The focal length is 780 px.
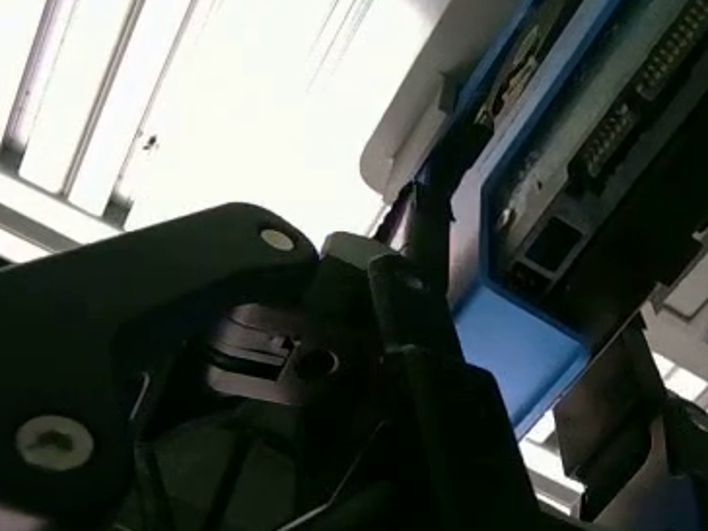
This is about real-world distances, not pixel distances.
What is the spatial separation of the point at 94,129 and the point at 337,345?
0.686 ft

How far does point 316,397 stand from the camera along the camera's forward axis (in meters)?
0.108

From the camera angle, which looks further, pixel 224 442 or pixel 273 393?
pixel 224 442

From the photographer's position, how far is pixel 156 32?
26.8cm

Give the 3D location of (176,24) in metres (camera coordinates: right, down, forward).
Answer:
(-0.057, -0.078, 0.266)

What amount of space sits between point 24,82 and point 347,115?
11.0cm

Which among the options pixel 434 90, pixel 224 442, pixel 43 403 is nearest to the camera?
pixel 43 403

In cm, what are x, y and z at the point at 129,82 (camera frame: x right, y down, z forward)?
(-7.5, -6.1, 27.7)

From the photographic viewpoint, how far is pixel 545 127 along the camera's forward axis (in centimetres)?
13.1

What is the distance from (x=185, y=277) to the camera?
9.3 cm

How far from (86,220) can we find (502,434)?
250 mm

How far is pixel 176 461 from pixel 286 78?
3.861 feet

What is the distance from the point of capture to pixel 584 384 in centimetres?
13.7

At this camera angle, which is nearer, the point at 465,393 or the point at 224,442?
the point at 465,393

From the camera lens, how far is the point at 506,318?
116 millimetres

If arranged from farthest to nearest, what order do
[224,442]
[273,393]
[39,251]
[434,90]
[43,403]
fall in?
[224,442], [39,251], [434,90], [273,393], [43,403]

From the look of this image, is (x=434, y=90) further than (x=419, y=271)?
Yes

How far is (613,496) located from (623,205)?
0.148ft

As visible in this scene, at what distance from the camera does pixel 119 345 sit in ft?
0.270

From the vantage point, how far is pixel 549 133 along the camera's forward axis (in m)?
0.129

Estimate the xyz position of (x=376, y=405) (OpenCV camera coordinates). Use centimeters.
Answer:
(0.3, 1.7, 9.4)

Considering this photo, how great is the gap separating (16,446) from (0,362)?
1.0cm

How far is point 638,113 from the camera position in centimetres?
10.3
